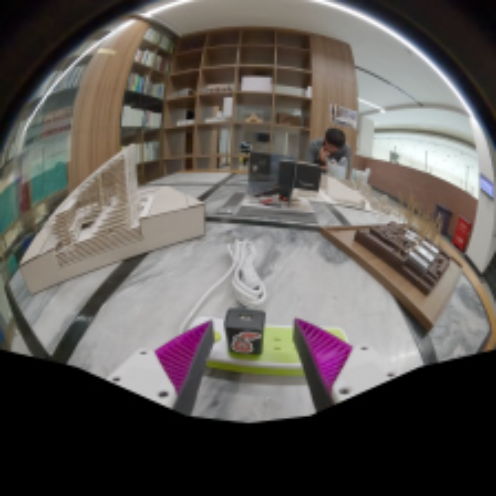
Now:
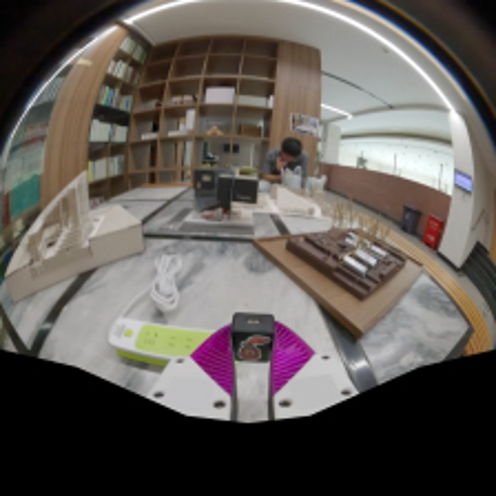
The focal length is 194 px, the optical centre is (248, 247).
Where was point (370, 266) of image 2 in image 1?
[430, 262]
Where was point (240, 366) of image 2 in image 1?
hidden
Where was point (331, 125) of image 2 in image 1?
[364, 118]
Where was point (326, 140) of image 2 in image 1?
[360, 133]
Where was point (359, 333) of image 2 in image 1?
[430, 326]
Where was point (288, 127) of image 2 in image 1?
[328, 118]
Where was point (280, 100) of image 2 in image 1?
[318, 91]
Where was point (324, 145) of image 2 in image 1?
[359, 137]
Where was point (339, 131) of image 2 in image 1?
[373, 125]
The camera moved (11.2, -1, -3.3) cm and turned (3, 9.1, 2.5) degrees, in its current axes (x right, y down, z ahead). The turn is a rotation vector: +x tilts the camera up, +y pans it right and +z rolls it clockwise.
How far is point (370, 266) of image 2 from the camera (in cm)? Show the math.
In image 1: (430, 262)
Lens distortion: too large to triangulate
Depth by eye ≈ 45.8 cm
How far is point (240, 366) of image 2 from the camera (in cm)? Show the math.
In image 1: hidden, so can't triangulate
Depth by eye ≈ 24.0 cm
